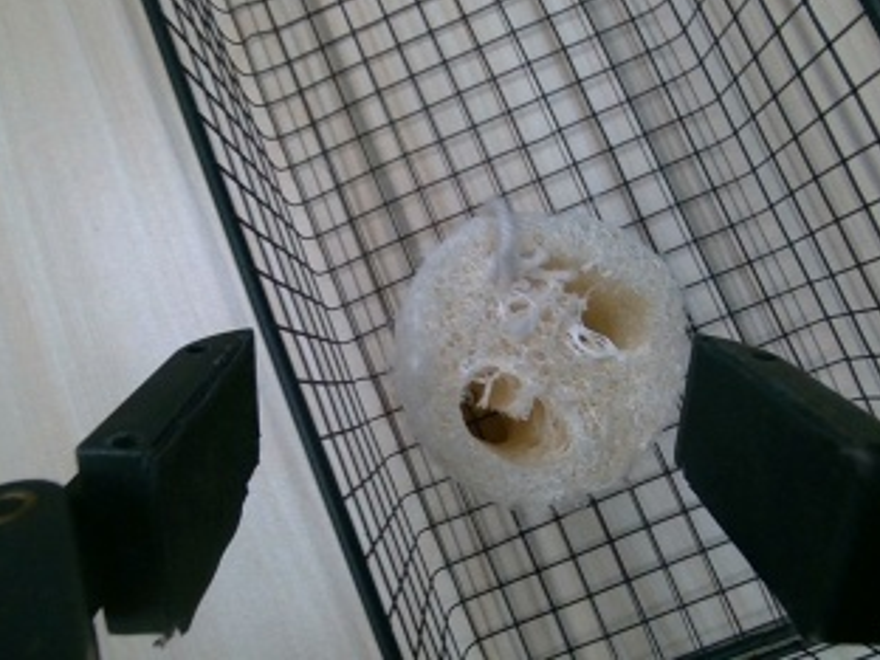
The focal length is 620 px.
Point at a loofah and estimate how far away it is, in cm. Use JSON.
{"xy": [542, 348], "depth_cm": 12.5}
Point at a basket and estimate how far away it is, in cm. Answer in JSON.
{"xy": [715, 114], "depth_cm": 20.7}
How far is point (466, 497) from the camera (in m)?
0.202
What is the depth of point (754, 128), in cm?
20.5
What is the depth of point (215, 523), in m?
0.082
